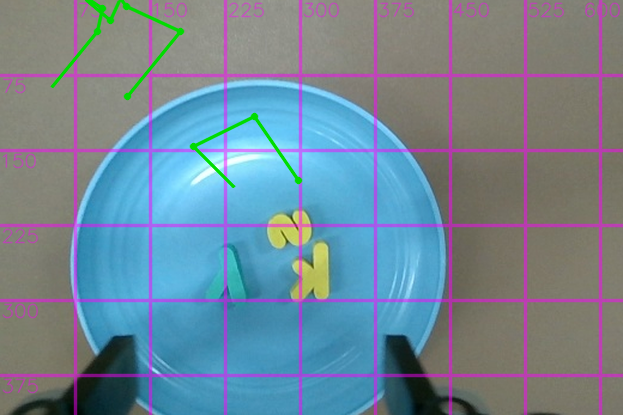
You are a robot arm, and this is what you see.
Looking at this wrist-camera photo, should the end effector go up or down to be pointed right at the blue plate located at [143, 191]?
up
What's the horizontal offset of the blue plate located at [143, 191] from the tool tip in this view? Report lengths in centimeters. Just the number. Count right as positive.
-6.9
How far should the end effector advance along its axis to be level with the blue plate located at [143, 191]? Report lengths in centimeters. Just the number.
9.2
